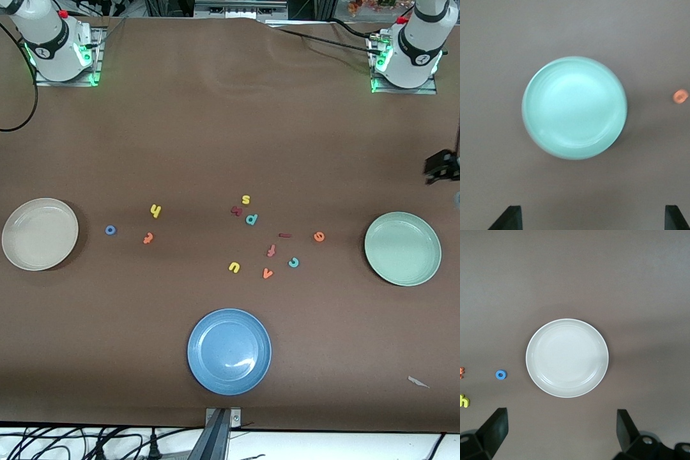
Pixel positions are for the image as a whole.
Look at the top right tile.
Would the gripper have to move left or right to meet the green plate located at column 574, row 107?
Left.
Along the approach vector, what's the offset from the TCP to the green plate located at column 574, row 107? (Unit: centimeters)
Roughly 32.3 centimeters.
